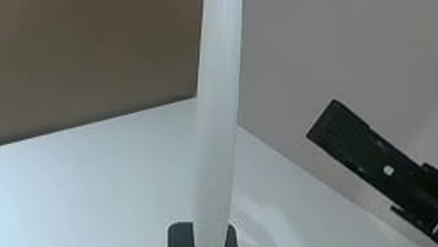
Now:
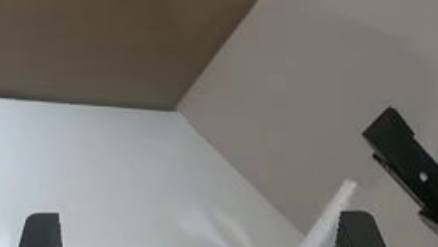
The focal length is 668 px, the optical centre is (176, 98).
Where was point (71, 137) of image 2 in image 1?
[84, 163]
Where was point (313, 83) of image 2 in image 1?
[334, 41]
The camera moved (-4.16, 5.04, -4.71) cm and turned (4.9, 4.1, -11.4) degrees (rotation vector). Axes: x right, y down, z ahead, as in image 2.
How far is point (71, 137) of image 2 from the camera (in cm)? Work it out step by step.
Match in image 1: (84, 163)
Lens distortion: small
With the camera's turn undone = (84, 163) rotated by (-4.9, -4.1, 11.4) degrees = (17, 197)
Parallax in y = 197 - 137 = 60 px
Pixels from centre = 197 - 98 = 99 px
Depth = (focal length · move down - pixels from centre · move ahead) / parallax = (668 · 5.04 - 99 · (-4.71)) / 60 = (3366.72 - (-466.29)) / 60 = 3833.01 / 60 = 63.9 cm
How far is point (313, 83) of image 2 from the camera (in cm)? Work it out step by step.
Match in image 1: (334, 41)
Lens distortion: small
With the camera's turn undone = (334, 41) rotated by (-4.9, -4.1, 11.4) degrees = (287, 125)
Parallax in y = 125 - 83 = 42 px
Pixels from centre = 125 - 98 = 27 px
Depth = (focal length · move down - pixels from centre · move ahead) / parallax = (668 · 5.04 - 27 · (-4.71)) / 42 = (3366.72 - (-127.17)) / 42 = 3493.89 / 42 = 83.2 cm
